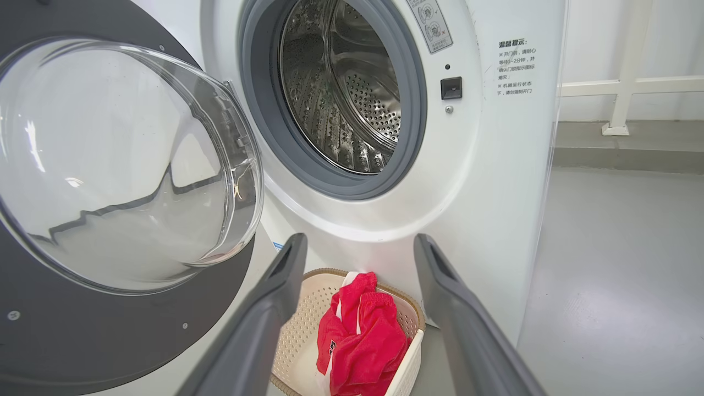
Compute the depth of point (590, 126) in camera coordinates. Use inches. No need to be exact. 38 in
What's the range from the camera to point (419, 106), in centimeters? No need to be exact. 33 cm
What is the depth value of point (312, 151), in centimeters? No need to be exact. 57 cm
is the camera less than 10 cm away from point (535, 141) No
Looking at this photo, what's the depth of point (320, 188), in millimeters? 521 mm
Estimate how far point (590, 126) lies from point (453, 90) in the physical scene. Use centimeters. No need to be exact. 102 cm
